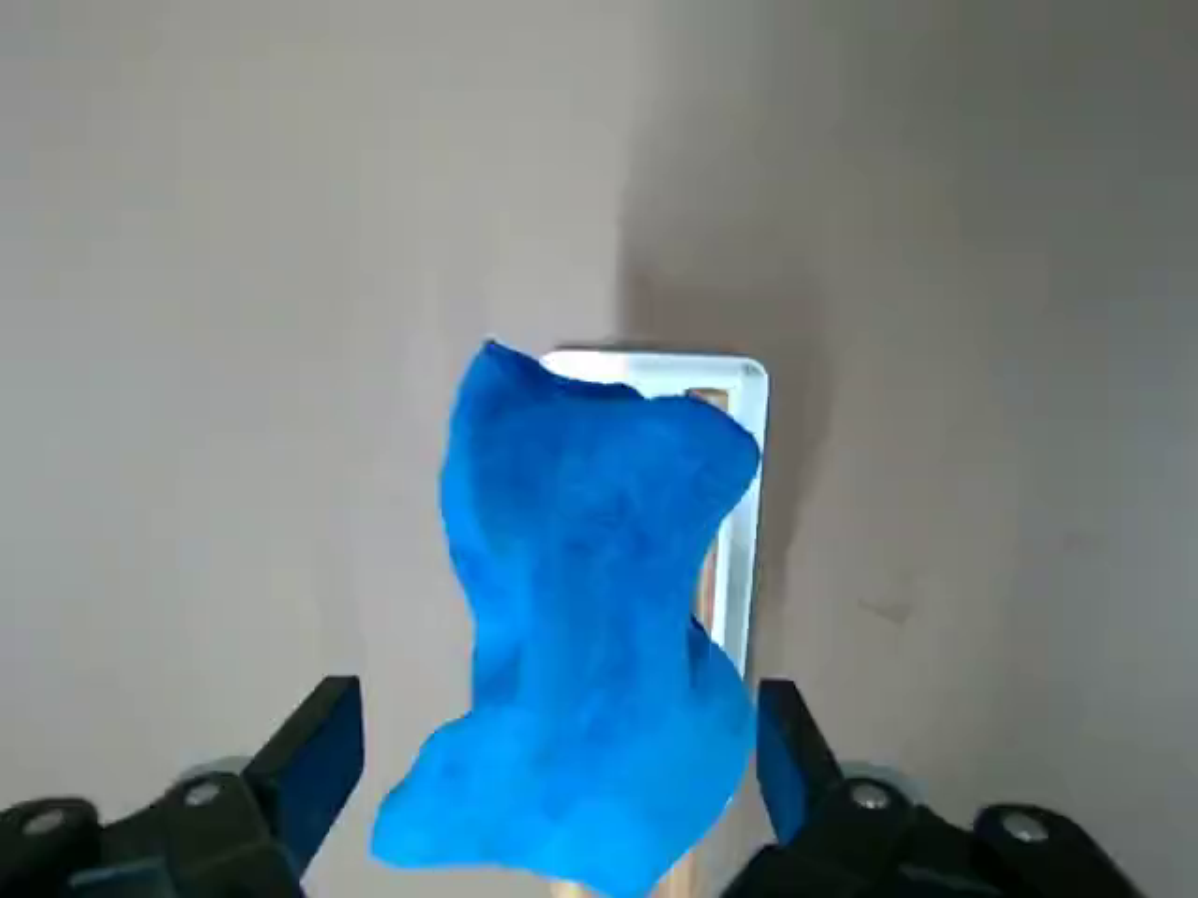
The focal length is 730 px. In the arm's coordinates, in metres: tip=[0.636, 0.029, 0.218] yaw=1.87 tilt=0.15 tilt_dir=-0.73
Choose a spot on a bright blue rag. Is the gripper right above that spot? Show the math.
Bright blue rag: pixel (596, 756)
Going straight down, the gripper lands at: (597, 606)
Offset right in the picture ≈ -0.001 m
Offset up in the picture ≈ -0.047 m
Picture right, in the arm's axes = (cos(yaw), sin(yaw)) = (cos(1.87), sin(1.87)) = (-0.295, 0.956)
Picture up, in the arm's axes = (-sin(yaw), cos(yaw)) = (-0.956, -0.295)
Move = offset right × picture right + offset up × picture up = -0.001 × (-0.295, 0.956) + (-0.047) × (-0.956, -0.295) = (0.045, 0.013) m
Goal = tip + move = (0.636, 0.029) + (0.045, 0.013) = (0.681, 0.042) m
Length of the move = √(0.045² + 0.013²) = 0.047 m
Lined up (within 0.02 m)? 0.047 ≥ 0.02, so no
